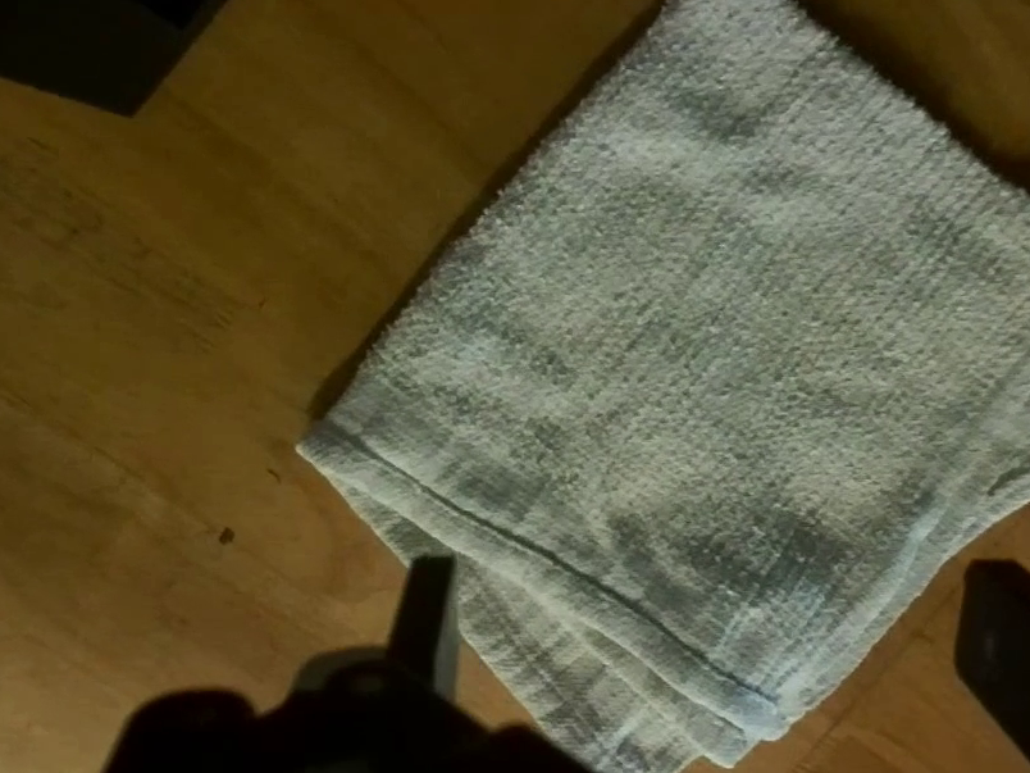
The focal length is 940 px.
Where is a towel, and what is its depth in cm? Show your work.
Pixel: (698, 395)
Endpoints: (492, 668), (956, 144)
Size in pixels = sqrt((956 - 492)^2 + (668 - 144)^2) = 700 px
Real size ≈ 23.2 cm
Distance from the camera = focal length * real size / size in pixels = 940 * 23.2 / 700 = 31.2 cm
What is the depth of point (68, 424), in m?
0.328
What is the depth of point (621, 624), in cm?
32.3
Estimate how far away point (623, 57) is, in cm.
30.0
